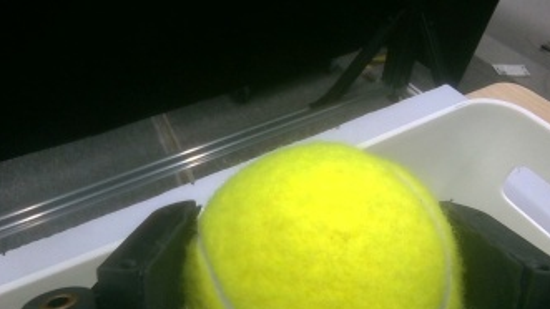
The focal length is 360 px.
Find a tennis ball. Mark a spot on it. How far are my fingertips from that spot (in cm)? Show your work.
Where the fingertips would meet: at (311, 226), depth ≈ 11.2 cm
Tennis ball: at (321, 273), depth ≈ 6.9 cm
Ahead = object depth - fingertip depth = 6.9 - 11.2 = -4.3 cm
Right of the fingertips ≈ -0.2 cm
Down from the fingertips ≈ 0.6 cm
Distance = sqrt(ahead^2 + right^2 + down^2) = sqrt((-4.3)^2 + (-0.2)^2 + 0.6^2) = 4.3 cm
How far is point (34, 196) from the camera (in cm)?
110.3
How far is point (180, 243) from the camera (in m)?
0.079
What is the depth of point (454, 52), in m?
1.230
